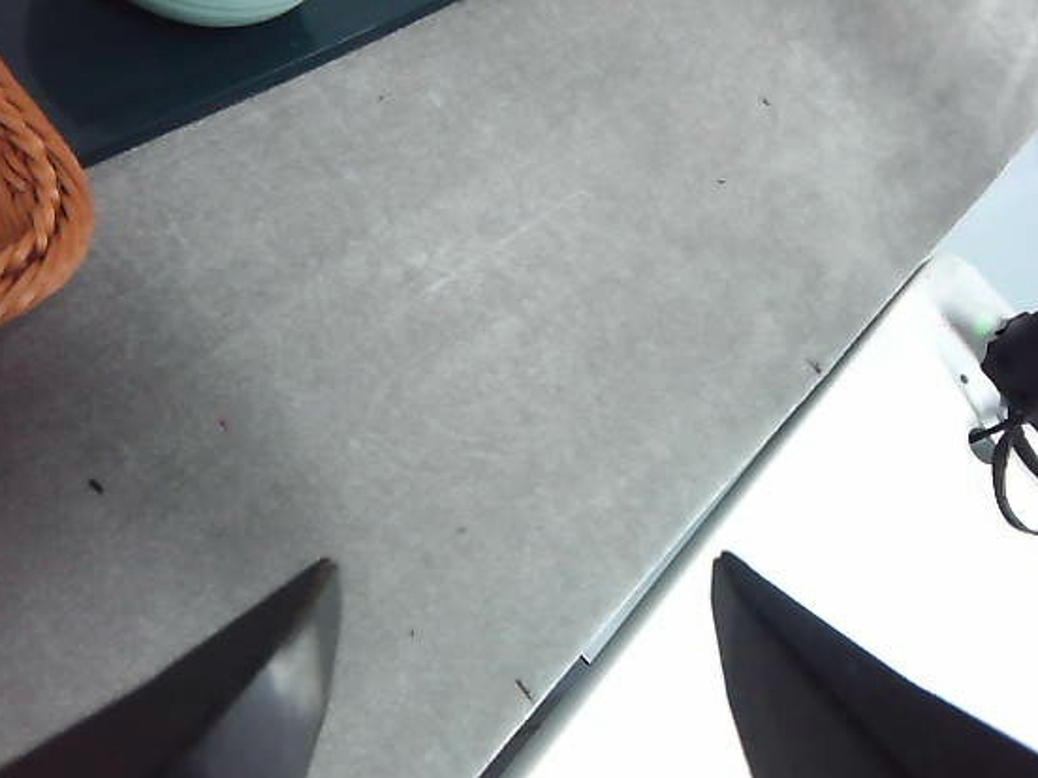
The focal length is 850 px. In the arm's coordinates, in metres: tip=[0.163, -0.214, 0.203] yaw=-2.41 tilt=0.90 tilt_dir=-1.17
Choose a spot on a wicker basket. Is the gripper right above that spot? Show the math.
Wicker basket: at (2, 203)
Where the gripper would land: (319, 711)
Offset right in the image ≈ -0.112 m
Offset up in the image ≈ 0.124 m
Image right, in the arm's axes = (cos(yaw), sin(yaw)) = (cos(-2.41), sin(-2.41)) = (-0.744, -0.668)
Image up, in the arm's axes = (-sin(yaw), cos(yaw)) = (0.668, -0.744)
Move = offset right × image right + offset up × image up = -0.112 × (-0.744, -0.668) + 0.124 × (0.668, -0.744) = (0.166, -0.017) m
New position = tip + move = (0.163, -0.214) + (0.166, -0.017) = (0.329, -0.231) m
Length of the move = √(0.166² + (-0.017)²) = 0.167 m
Lined up (within 0.02 m)? 0.167 ≥ 0.02, so no
